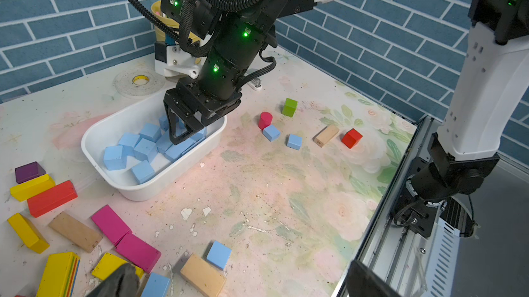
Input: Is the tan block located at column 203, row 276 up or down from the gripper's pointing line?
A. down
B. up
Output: A
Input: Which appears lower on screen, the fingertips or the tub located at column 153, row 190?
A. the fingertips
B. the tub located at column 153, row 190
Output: A
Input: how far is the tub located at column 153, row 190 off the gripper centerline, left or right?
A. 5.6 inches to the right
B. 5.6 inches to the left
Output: B
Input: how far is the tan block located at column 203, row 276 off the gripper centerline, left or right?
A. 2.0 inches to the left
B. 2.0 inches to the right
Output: A
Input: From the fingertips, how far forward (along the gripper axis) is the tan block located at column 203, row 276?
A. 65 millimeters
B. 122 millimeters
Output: B
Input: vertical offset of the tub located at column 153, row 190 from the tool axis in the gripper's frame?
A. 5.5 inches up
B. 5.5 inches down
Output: B
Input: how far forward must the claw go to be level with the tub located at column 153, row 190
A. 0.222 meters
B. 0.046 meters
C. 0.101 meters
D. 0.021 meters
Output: A
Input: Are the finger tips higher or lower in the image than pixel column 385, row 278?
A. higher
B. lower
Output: A
